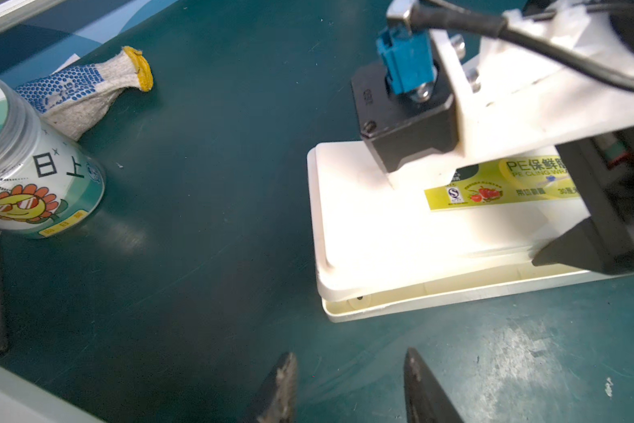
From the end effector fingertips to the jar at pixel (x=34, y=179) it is 0.236 m.
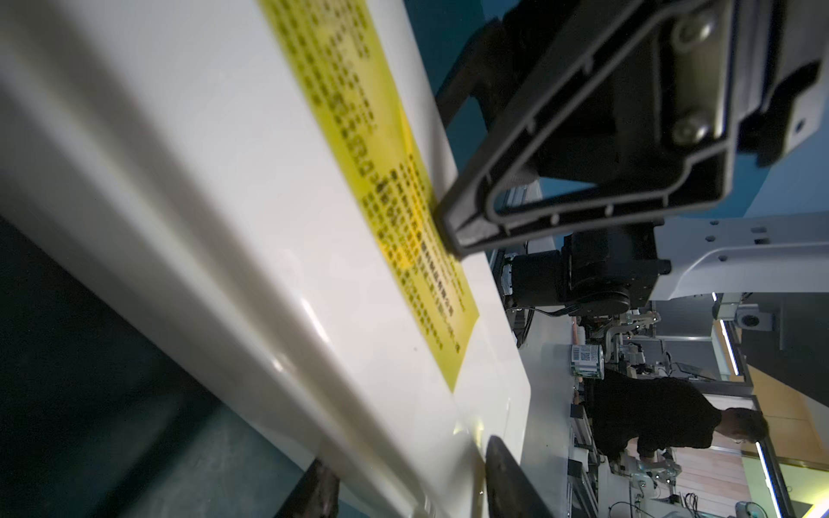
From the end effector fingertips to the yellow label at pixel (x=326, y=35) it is 0.103 m.
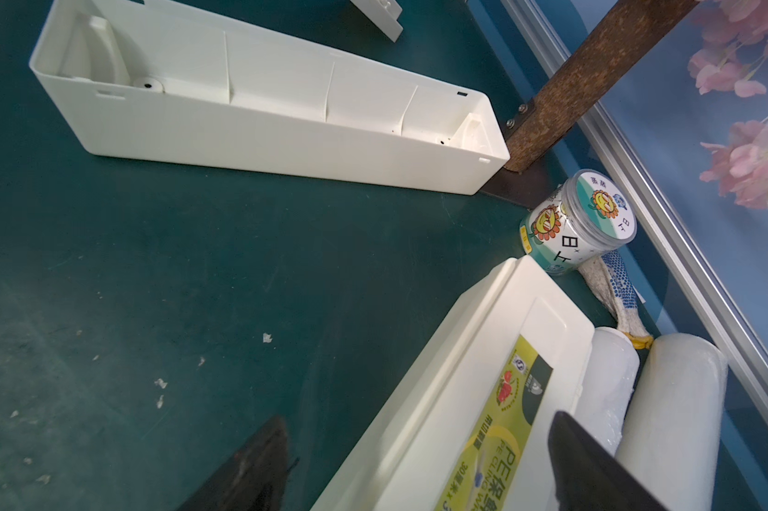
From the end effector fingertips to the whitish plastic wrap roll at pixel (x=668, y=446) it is 0.302 m.
